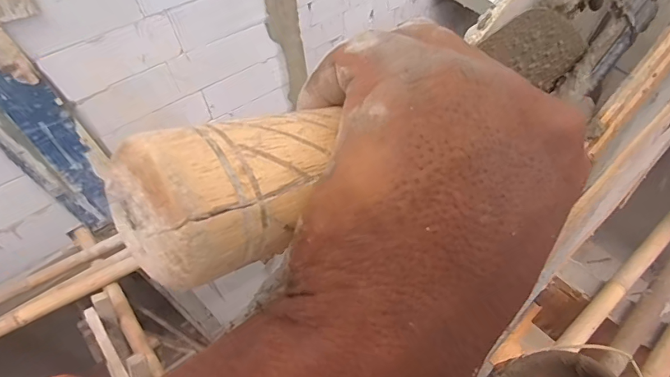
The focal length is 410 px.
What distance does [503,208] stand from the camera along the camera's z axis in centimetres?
9.1

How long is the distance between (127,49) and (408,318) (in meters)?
1.948

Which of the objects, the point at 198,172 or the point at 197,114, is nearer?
the point at 198,172

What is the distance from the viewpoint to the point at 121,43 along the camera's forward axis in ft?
5.693

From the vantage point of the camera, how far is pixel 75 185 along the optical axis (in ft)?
6.229

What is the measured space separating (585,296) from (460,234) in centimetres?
166.5

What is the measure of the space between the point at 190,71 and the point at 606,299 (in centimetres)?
196.7

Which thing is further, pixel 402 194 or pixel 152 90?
pixel 152 90

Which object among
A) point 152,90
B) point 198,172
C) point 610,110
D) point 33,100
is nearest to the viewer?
point 198,172

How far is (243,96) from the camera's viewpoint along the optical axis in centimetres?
219.5

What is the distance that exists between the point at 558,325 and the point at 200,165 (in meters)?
1.870

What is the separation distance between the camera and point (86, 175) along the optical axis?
1890 mm

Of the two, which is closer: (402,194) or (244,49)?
(402,194)

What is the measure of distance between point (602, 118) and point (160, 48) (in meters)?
1.908

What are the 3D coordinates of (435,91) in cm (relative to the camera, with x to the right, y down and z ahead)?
(2.2, -2.1, 8.7)

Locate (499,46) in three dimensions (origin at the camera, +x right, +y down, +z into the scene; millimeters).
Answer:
(80, -68, 191)

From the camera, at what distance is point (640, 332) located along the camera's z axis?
1.287 metres

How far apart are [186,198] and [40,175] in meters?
2.037

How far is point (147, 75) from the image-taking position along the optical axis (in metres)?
1.854

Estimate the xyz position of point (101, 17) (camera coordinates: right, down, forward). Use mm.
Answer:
(-828, -613, 1639)

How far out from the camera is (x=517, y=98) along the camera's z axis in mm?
95

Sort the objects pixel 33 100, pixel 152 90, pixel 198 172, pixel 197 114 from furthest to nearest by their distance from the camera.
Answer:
pixel 197 114, pixel 152 90, pixel 33 100, pixel 198 172

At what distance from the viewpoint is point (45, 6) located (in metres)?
1.510
